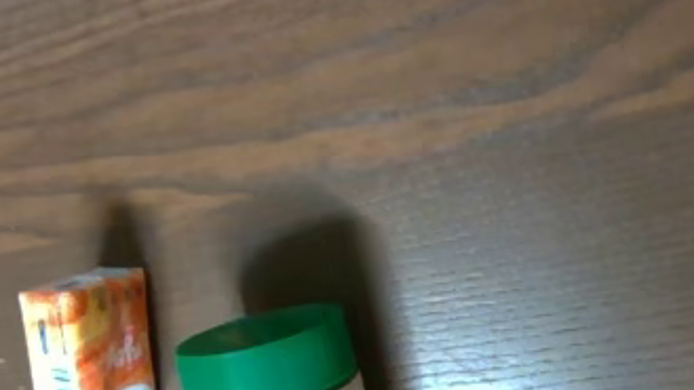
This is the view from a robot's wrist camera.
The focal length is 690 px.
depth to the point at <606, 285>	9.7 inches.
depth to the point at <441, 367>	10.6 inches.
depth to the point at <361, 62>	10.6 inches.
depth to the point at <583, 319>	9.9 inches.
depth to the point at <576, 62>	9.6 inches.
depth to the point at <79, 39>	12.2 inches.
